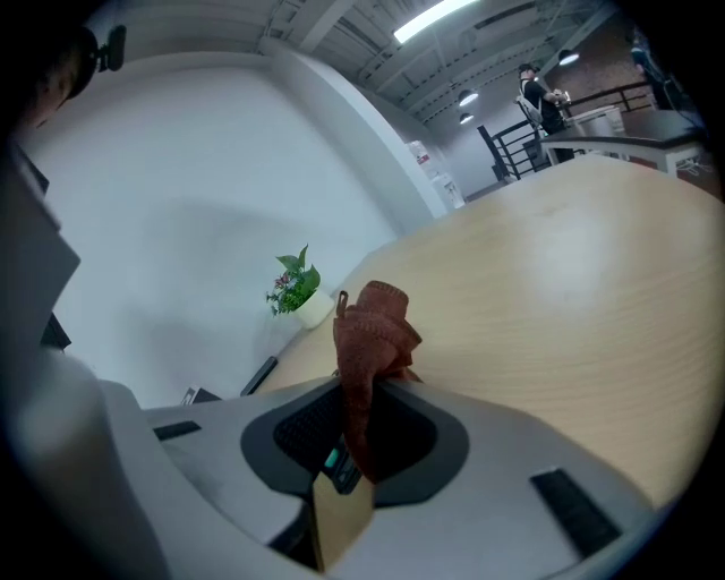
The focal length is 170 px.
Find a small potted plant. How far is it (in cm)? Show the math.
Position in the image: (296, 292)
Opposite edges: (271, 303), (319, 280)
Apparent size = sqrt((319 - 271)^2 + (303 - 280)^2) = 53 px
Physical size ≈ 15.7 cm
Distance = focal length * physical size / apparent size = 170 * 15.7 / 53 = 50.4 cm
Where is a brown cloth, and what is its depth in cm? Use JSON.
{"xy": [376, 341], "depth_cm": 9.3}
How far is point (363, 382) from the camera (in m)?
0.086
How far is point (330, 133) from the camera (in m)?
0.969
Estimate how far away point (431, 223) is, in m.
0.602
